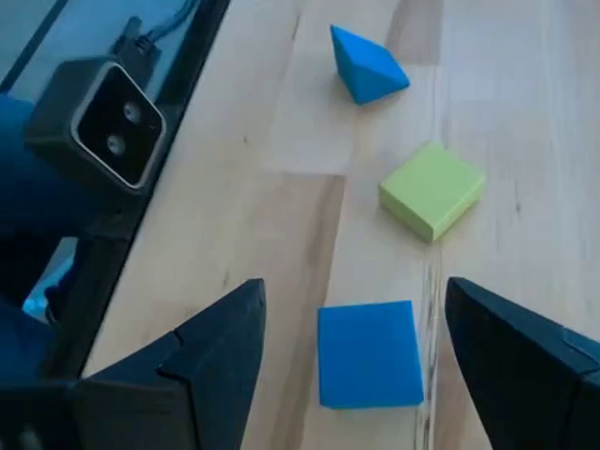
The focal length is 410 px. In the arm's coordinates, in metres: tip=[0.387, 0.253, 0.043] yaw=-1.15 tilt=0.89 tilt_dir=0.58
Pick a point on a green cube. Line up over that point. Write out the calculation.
Green cube: at (431, 189)
Going straight down, the gripper lands at: (369, 321)
Offset right in the picture ≈ 0.026 m
Offset up in the picture ≈ 0.054 m
Picture right, in the arm's axes = (cos(yaw), sin(yaw)) = (cos(-1.15), sin(-1.15)) = (0.408, -0.913)
Picture up, in the arm's axes = (-sin(yaw), cos(yaw)) = (0.913, 0.408)
Move = offset right × picture right + offset up × picture up = 0.026 × (0.408, -0.913) + 0.054 × (0.913, 0.408) = (0.060, -0.002) m
New position = tip + move = (0.387, 0.253) + (0.060, -0.002) = (0.447, 0.251) m
Length of the move = √(0.060² + (-0.002)²) = 0.060 m
Already lined up (within 0.02 m)? 0.060 ≥ 0.02, so no
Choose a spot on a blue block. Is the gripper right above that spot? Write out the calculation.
Blue block: at (370, 370)
Going straight down, the gripper lands at: (369, 321)
Offset right in the picture ≈ 0.000 m
Offset up in the picture ≈ -0.015 m
Picture right, in the arm's axes = (cos(yaw), sin(yaw)) = (cos(-1.15), sin(-1.15)) = (0.408, -0.913)
Picture up, in the arm's axes = (-sin(yaw), cos(yaw)) = (0.913, 0.408)
Move = offset right × picture right + offset up × picture up = 0.000 × (0.408, -0.913) + (-0.015) × (0.913, 0.408) = (-0.014, -0.006) m
New position = tip + move = (0.387, 0.253) + (-0.014, -0.006) = (0.373, 0.247) m
Length of the move = √((-0.014)² + (-0.006)²) = 0.015 m
Lined up (within 0.02 m)? 0.015 < 0.02, so yes
